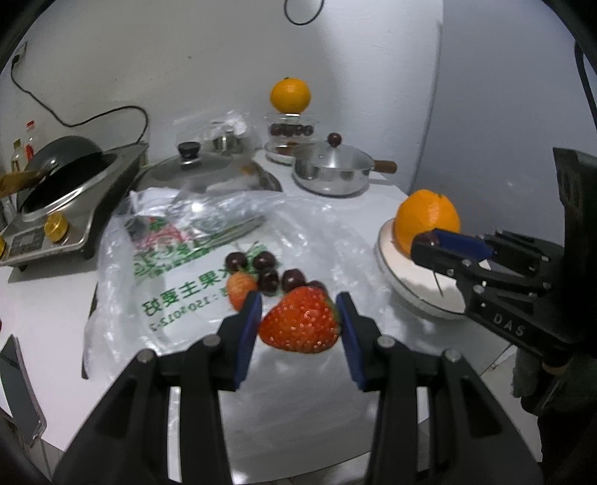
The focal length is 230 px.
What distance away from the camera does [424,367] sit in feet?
0.21

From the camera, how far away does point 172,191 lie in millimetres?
255

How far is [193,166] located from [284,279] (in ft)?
0.83

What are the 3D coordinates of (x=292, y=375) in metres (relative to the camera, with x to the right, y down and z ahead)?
(-0.004, 0.115, 0.172)

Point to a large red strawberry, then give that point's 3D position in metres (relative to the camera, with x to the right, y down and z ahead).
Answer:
[300, 322], at (0.001, 0.036, 0.098)

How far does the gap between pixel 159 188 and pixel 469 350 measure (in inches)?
17.11

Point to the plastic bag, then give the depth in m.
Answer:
[179, 269], 0.258 m

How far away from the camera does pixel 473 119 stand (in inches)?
14.16

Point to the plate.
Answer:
(417,287)

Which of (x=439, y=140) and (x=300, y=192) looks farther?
(x=439, y=140)

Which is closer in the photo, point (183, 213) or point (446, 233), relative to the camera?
point (446, 233)

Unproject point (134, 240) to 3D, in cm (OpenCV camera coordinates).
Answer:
(-20.8, -0.2, 23.8)

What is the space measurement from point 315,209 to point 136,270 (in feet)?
0.76

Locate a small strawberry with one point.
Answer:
(240, 289)

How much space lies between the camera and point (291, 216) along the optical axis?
0.890 ft

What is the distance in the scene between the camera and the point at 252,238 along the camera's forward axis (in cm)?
30.8

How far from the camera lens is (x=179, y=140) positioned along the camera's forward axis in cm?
54.8

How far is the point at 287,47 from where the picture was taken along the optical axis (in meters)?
0.47

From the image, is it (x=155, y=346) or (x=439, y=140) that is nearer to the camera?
(x=155, y=346)

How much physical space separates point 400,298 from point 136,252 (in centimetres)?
33.1

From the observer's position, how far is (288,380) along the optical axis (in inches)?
6.64
